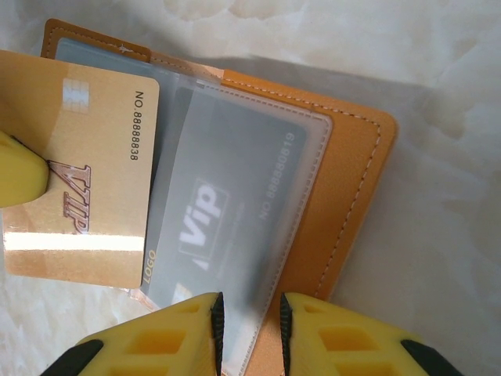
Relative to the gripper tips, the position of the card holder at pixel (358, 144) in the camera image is higher.
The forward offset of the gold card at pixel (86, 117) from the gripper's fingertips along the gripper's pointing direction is 4.0 cm.
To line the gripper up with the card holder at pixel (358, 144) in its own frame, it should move 2.8 cm to the right and 4.8 cm up.
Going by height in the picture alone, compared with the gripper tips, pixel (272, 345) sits lower.
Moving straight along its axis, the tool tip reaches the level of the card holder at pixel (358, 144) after 1.1 cm.
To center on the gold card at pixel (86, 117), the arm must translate left.
